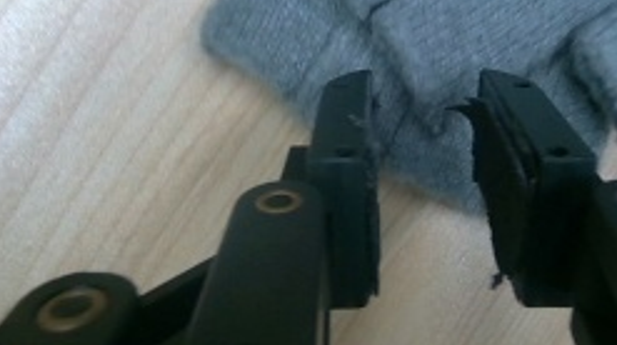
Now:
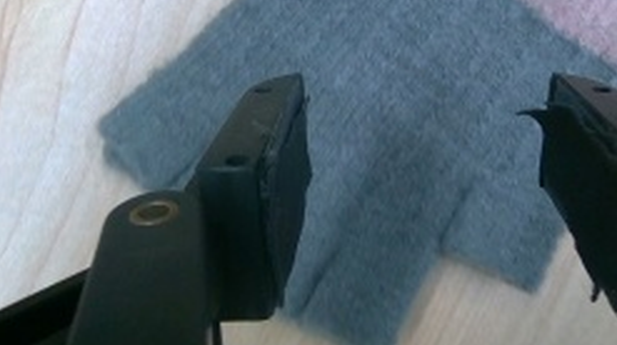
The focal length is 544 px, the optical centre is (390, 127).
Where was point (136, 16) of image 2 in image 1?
out of view
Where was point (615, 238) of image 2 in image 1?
on the gripper
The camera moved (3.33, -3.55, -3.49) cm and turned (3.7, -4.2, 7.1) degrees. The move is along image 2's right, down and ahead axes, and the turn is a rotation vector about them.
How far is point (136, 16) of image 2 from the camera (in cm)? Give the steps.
Same point in image 1: out of view, so can't triangulate
Depth ≈ 15.5 cm
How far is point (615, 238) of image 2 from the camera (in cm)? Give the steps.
Same point in image 1: it moves with the camera, so can't triangulate
Depth ≈ 8.2 cm
